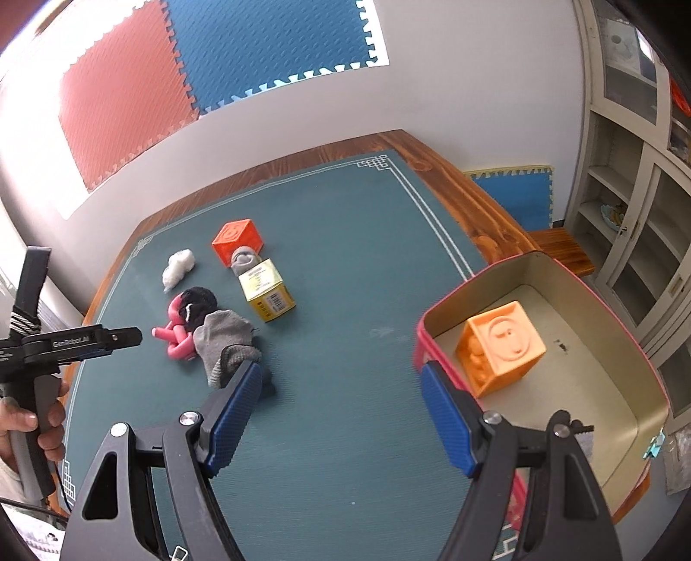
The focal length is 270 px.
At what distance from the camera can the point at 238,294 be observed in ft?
1.174

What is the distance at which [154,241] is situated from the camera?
0.582m

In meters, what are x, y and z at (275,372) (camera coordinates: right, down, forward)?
(-0.068, 0.083, 0.268)

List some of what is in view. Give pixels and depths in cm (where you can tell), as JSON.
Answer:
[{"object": "light orange cube", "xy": [501, 345], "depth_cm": 17.4}, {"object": "low wooden bench", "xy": [561, 250], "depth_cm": 64.1}, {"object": "red container", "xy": [613, 358]}, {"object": "grey sock", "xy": [224, 341], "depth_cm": 24.5}]

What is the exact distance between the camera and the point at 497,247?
0.313 metres

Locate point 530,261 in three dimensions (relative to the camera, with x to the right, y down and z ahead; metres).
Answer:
(0.207, -0.036, 0.231)

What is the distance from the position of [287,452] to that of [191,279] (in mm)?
342

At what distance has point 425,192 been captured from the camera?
0.424 m

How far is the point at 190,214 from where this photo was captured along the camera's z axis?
2.021 ft

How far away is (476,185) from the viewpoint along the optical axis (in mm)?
418

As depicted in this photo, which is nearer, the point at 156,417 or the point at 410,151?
the point at 156,417

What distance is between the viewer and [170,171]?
2.253 ft

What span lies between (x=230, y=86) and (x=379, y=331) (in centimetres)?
80.9

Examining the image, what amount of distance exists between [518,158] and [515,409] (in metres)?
1.056

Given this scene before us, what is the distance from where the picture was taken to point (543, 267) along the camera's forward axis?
0.228 metres

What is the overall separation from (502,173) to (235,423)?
3.695ft

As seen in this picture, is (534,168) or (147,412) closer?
(147,412)

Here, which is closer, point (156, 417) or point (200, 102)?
point (156, 417)
